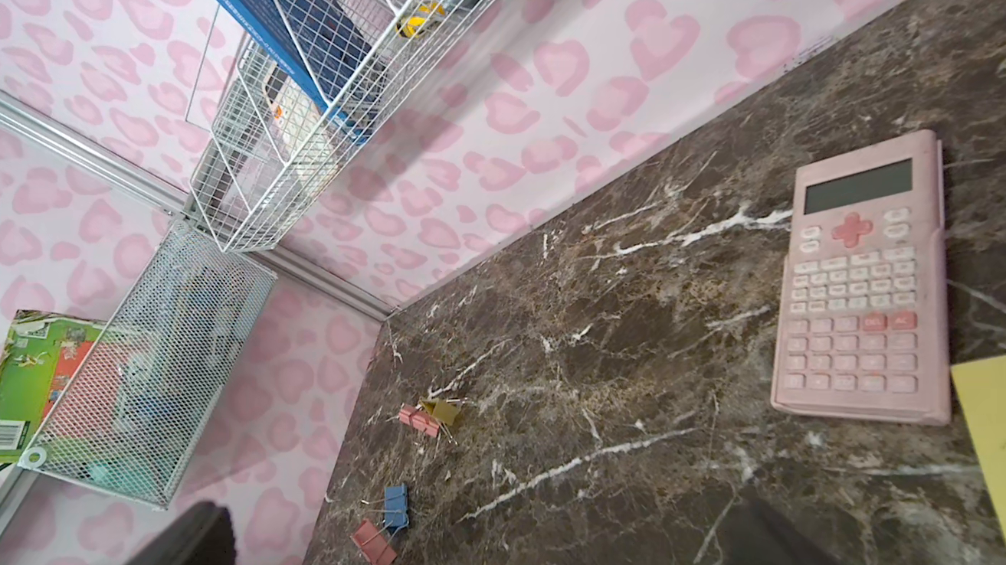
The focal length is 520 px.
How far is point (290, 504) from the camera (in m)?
0.849
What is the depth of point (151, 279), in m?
0.751
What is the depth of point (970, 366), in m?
0.243
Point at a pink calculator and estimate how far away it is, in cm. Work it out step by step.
Position in the image: (861, 323)
Opposite edges: (861, 149), (861, 418)
Size in the image = 418 − 149 = 269 px
True size ≈ 16.0 cm
Depth = focal length × true size ÷ size in the image = 520 × 16.0 ÷ 269 = 30.9 cm
